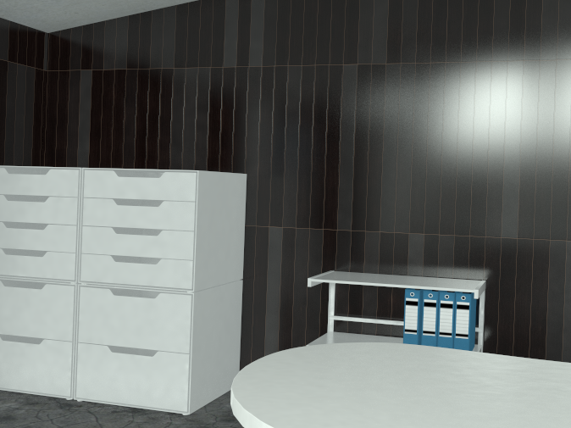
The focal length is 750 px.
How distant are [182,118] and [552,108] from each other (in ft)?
6.56

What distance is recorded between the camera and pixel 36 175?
3881 millimetres

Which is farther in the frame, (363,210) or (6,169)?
(6,169)

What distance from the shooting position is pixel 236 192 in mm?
4006

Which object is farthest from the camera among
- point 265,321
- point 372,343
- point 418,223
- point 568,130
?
point 265,321

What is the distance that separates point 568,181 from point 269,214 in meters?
1.55

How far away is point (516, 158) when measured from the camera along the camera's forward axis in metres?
3.65

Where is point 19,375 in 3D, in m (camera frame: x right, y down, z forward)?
(-1.36, 0.83, 3.96)

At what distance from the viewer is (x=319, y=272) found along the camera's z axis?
4007mm

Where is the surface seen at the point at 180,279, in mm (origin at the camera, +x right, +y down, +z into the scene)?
(-501, 310, 3622)

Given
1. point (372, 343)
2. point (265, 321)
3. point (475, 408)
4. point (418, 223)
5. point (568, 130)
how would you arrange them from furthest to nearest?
point (265, 321) > point (418, 223) > point (568, 130) > point (372, 343) > point (475, 408)

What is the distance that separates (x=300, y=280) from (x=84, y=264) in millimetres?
1113

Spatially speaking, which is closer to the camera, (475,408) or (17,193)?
(475,408)

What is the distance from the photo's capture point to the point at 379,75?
388 cm

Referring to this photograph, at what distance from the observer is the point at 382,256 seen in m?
3.89

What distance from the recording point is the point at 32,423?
350 centimetres

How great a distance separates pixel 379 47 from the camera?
153 inches

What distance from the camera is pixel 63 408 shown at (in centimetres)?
372

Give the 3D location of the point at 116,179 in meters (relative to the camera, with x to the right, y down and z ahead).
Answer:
(-0.83, -0.17, 3.72)

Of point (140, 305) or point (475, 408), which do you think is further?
point (140, 305)

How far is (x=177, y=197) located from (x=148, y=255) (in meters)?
0.32

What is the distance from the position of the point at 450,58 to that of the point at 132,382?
2259 mm

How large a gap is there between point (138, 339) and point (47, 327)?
52 cm
